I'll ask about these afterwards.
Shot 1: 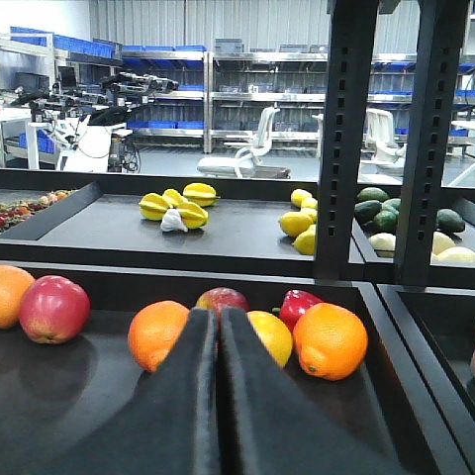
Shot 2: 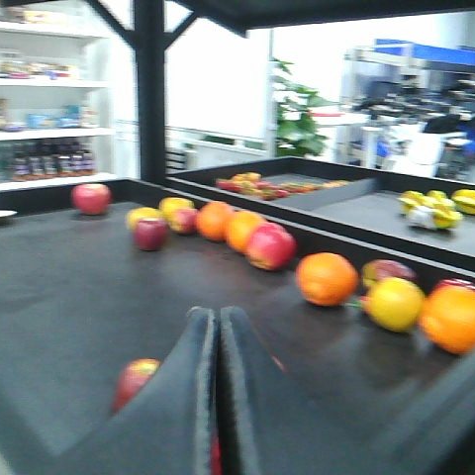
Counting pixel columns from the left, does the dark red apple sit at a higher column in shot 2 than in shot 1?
Yes.
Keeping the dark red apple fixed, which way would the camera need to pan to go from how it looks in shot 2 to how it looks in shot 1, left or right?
Right.
